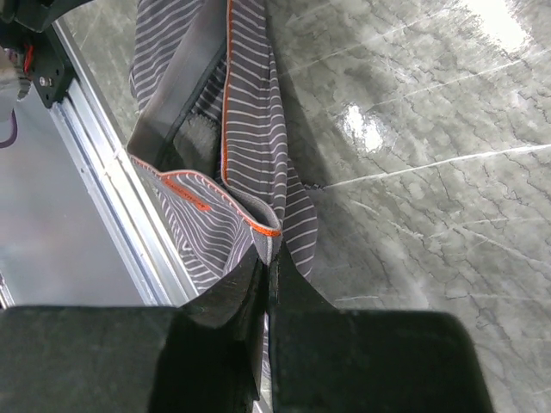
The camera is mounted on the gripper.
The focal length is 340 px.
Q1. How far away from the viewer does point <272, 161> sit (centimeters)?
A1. 18.0 cm

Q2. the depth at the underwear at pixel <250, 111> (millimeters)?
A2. 191 mm

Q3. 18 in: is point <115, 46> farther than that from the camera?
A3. no

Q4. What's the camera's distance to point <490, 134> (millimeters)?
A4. 165 mm

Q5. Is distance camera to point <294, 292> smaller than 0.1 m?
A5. yes

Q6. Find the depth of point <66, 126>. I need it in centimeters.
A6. 38.4 cm

